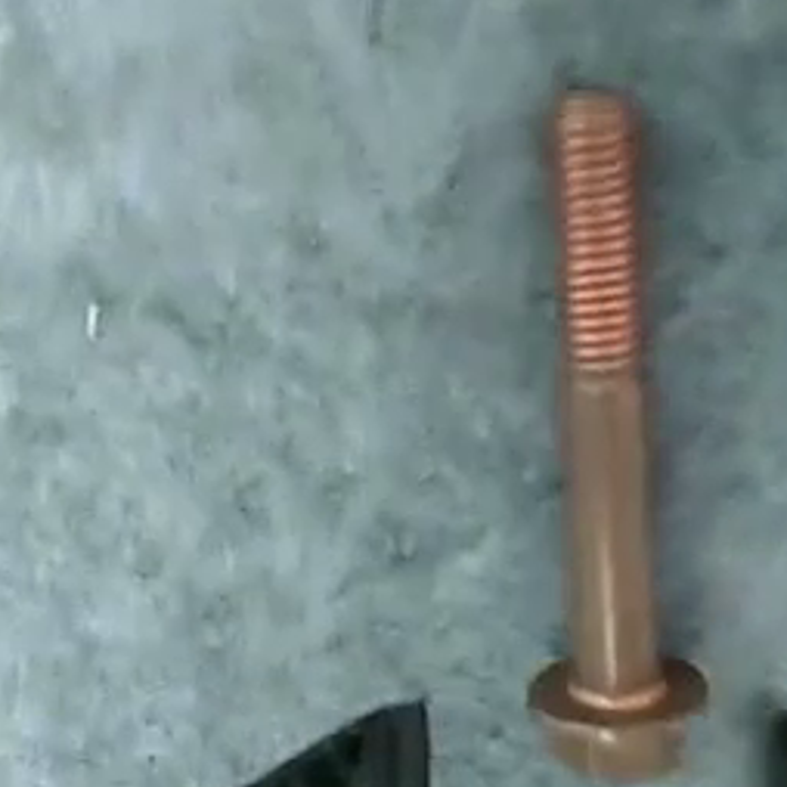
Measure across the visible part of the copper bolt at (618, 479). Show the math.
Actual span ≈ 7.4 cm
Endpoints: (618, 97), (618, 779)
Span in the image = 779 - 97 = 682 px
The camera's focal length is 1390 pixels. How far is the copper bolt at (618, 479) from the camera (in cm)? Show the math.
Distance = focal length · actual span / span in the image = 1390 · 7.4 / 682 = 15.1 cm
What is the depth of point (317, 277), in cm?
15.0
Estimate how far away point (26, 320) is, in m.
0.151
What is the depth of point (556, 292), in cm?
15.2
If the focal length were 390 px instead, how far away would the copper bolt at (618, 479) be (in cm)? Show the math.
Distance = focal length · actual span / span in the image = 390 · 7.4 / 682 = 4.2 cm
